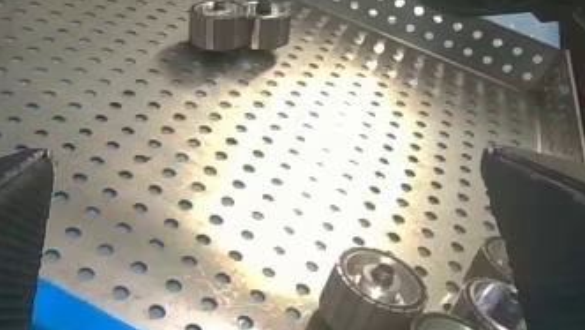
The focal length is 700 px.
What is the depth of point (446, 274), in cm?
30.4
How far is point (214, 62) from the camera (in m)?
0.407
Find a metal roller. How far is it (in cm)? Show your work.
Position in the image: (374, 292)
Edge pixels: (331, 272), (407, 323)
Apparent size = √((407 - 331)² + (323 - 272)²) = 92 px
True size ≈ 3.1 cm
Distance from the camera = focal length · true size / apparent size = 700 · 3.1 / 92 = 23.6 cm
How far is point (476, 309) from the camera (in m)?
0.260
